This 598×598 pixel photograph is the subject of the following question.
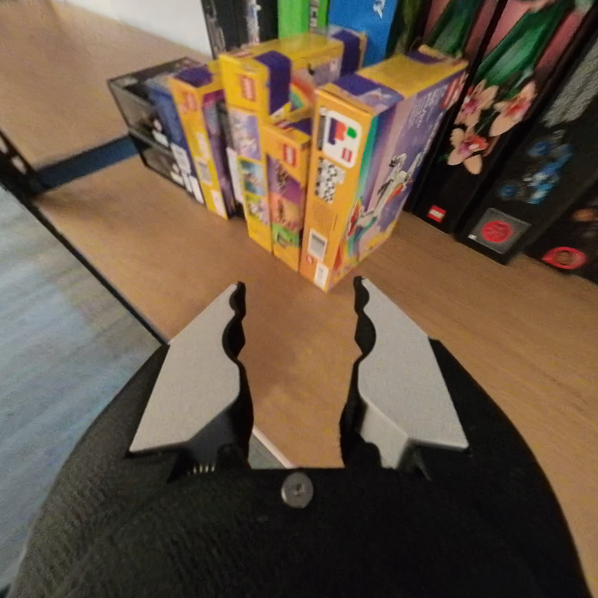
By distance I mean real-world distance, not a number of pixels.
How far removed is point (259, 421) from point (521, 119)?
1.252ft

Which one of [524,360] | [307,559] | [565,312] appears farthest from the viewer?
[565,312]

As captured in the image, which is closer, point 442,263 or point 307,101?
point 307,101

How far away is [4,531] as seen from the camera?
68.4 cm

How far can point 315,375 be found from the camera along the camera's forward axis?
26.4 centimetres

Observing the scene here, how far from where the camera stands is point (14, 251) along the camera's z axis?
122.9 centimetres

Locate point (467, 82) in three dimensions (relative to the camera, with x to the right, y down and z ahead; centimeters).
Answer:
(17.0, -21.8, 27.1)

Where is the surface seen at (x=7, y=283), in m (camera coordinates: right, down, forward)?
(-1.219, -0.064, 1.129)

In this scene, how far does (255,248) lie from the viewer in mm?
360

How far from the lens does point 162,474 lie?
0.056 m

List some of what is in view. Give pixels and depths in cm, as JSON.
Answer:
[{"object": "wooden shelf", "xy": [483, 358], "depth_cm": 27.7}, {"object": "orange box", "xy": [338, 201], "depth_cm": 21.9}]

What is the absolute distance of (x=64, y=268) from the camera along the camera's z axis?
1.181 metres

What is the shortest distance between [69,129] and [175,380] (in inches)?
27.31

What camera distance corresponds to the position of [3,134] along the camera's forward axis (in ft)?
1.159

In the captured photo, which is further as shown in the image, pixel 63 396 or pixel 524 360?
pixel 63 396

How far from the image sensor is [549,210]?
282 millimetres

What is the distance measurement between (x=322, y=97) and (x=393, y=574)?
0.723 ft

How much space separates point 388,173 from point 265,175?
115mm
